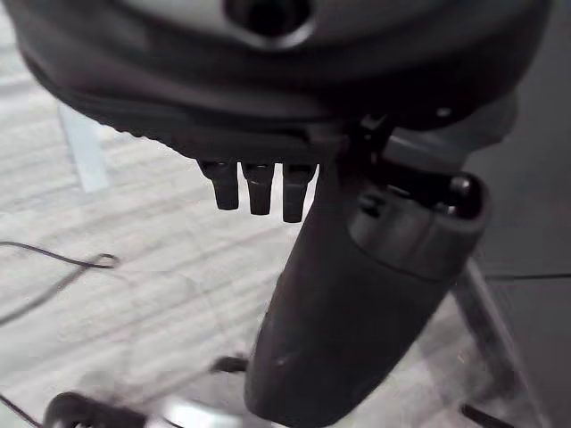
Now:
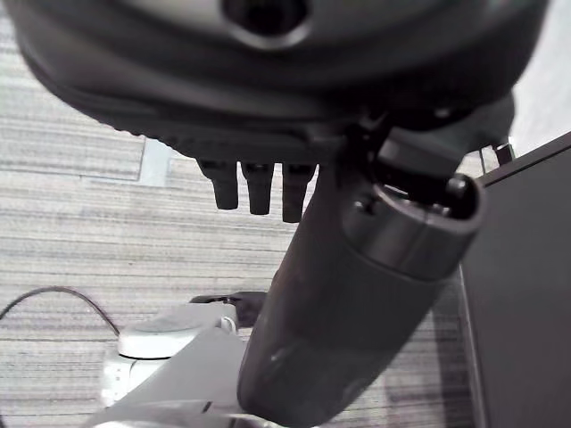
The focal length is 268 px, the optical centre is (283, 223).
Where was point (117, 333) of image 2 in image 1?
hidden
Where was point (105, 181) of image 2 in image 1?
moved
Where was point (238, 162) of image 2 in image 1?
on the gripper
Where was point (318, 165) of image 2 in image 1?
on the gripper
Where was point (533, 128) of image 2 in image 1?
out of view
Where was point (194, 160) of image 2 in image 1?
on the gripper
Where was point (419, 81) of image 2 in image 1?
on the gripper
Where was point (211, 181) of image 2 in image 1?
on the gripper
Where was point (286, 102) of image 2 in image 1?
on the gripper
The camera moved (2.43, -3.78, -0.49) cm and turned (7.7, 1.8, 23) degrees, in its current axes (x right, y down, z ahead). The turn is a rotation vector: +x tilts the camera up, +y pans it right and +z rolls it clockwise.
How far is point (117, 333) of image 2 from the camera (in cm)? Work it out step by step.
Same point in image 1: hidden, so can't triangulate
Depth ≈ 70.6 cm
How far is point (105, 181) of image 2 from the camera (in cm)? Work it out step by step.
Same point in image 1: it moved, so can't triangulate
Depth ≈ 5.9 cm
